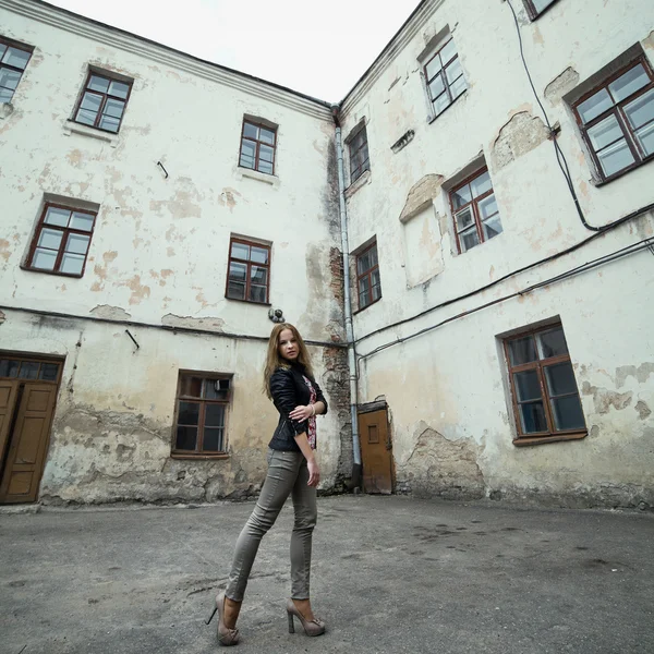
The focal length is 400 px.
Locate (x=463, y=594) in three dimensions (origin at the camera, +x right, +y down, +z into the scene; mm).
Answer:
(783, 1532, 2299)

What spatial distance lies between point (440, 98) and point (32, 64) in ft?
26.3

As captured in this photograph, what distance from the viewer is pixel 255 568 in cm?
300

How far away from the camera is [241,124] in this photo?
960 cm

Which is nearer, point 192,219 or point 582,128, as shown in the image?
point 582,128

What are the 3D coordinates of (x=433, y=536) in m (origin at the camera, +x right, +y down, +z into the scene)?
(1.01, 1.99, 3.81)

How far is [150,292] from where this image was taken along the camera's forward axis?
738 centimetres

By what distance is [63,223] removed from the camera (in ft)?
23.8

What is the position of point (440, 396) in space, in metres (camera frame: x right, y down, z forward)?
(1.85, 1.13, 6.53)

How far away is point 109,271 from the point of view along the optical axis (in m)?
7.16

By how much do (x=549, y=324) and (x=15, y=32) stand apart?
1113cm

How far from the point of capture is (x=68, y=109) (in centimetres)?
781

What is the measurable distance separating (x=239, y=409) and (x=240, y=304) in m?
2.08

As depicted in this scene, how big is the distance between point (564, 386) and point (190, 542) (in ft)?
15.5

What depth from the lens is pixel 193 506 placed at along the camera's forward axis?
21.4 ft

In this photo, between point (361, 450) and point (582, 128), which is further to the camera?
point (361, 450)

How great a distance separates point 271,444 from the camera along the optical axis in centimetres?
208

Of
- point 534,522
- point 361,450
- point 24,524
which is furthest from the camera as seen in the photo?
point 361,450

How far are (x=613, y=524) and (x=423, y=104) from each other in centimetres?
778

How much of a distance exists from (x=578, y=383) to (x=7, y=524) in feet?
23.1

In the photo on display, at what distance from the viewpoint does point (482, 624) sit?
1.92m

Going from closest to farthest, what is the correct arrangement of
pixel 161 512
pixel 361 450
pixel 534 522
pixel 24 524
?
pixel 534 522 → pixel 24 524 → pixel 161 512 → pixel 361 450

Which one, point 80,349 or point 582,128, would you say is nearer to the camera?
point 582,128
